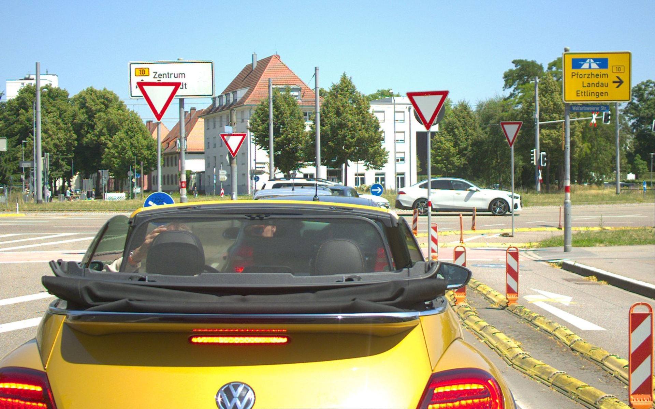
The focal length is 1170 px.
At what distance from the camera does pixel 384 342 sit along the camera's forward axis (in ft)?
11.2

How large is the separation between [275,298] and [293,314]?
0.15 meters

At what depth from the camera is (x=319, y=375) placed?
11.1 feet

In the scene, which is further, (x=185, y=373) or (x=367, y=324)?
(x=367, y=324)

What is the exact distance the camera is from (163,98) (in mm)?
21327

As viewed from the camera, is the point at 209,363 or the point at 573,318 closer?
the point at 209,363

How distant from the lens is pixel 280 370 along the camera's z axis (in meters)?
3.43

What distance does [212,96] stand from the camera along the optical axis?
2554 cm

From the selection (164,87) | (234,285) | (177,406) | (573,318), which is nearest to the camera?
(177,406)

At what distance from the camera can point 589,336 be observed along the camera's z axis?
12.0 m

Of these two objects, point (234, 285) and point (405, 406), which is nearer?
point (405, 406)

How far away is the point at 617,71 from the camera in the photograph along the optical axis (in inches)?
1006

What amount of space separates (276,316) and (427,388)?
535 millimetres

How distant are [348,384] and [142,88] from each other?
2244 cm

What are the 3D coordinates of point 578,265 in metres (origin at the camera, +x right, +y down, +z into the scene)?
(4.63, 1.18, 21.38)

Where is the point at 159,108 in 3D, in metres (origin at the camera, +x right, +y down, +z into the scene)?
(-2.97, -1.64, 20.92)

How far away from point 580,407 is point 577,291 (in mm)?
9301

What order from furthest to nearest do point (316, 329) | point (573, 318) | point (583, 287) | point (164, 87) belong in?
1. point (164, 87)
2. point (583, 287)
3. point (573, 318)
4. point (316, 329)

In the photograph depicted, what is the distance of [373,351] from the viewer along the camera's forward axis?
137 inches

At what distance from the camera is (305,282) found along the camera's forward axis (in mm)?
4630

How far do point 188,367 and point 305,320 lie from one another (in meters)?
0.43

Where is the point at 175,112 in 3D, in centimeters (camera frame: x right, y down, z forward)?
(-273, -159, 2128)

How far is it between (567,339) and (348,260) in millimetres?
7356
